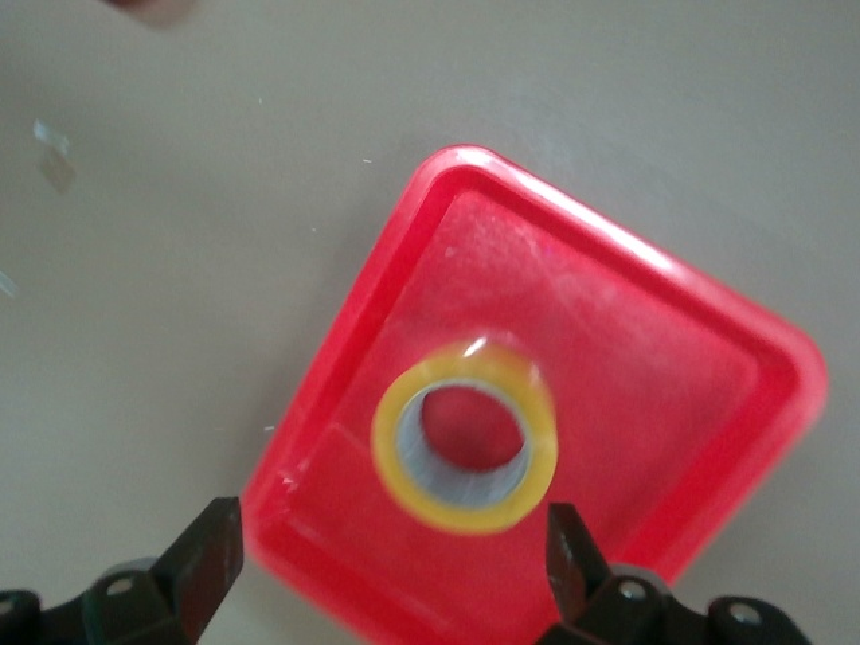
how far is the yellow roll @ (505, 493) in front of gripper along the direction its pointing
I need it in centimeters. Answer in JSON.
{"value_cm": 15.3}
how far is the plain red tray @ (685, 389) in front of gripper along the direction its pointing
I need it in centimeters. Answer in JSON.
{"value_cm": 15.7}
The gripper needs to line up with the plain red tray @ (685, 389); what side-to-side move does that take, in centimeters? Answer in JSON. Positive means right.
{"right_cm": 16.9}
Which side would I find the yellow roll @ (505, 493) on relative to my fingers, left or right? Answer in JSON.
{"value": "right"}
